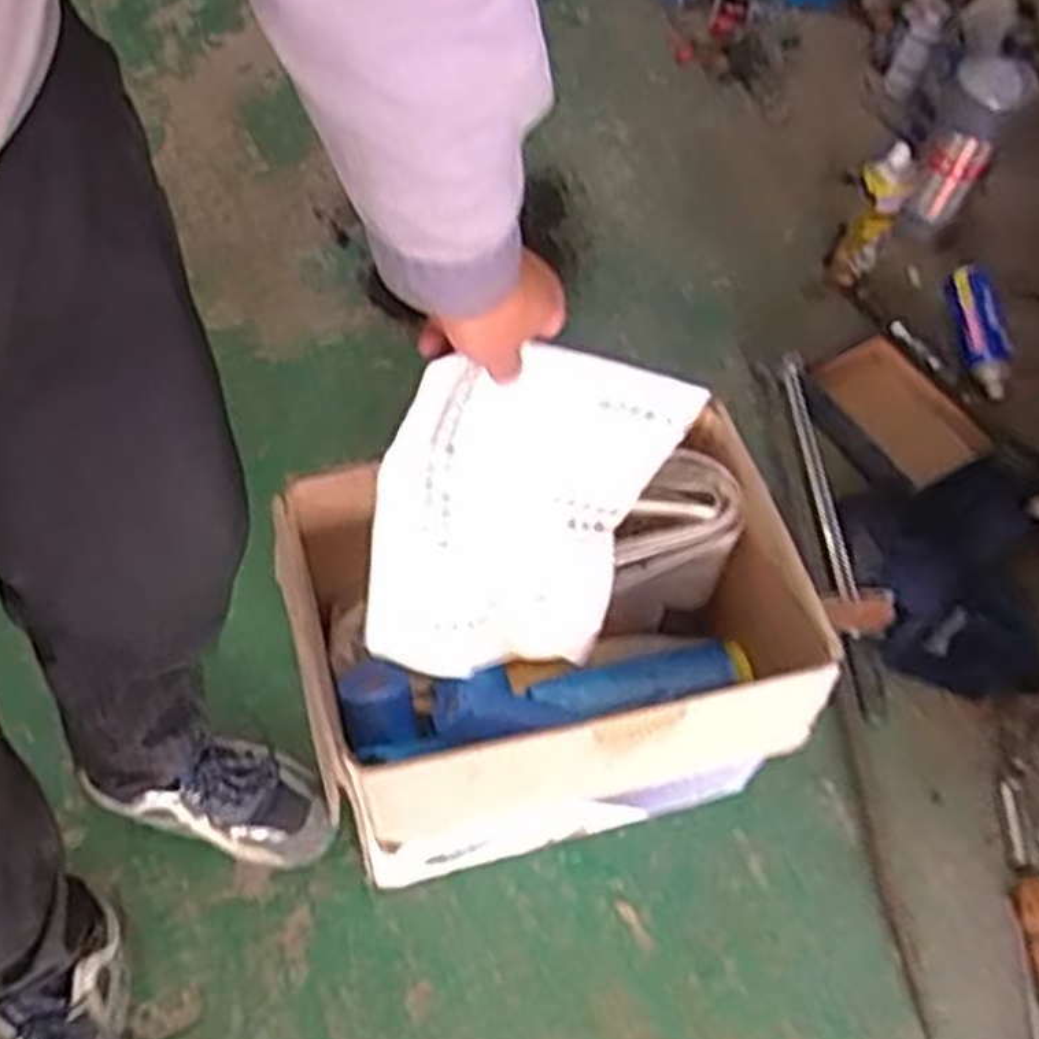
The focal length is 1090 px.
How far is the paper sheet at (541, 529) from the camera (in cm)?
80.3
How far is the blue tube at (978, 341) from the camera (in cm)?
143.7
